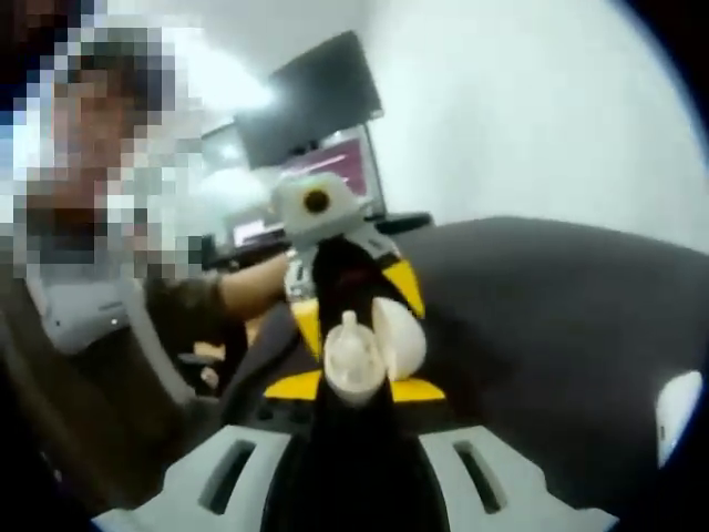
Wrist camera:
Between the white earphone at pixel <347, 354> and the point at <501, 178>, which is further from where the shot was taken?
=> the point at <501, 178>
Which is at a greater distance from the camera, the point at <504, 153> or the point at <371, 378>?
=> the point at <504, 153>
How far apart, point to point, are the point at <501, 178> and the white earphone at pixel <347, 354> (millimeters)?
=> about 832 millimeters
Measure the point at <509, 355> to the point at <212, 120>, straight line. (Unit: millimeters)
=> about 3045 millimeters
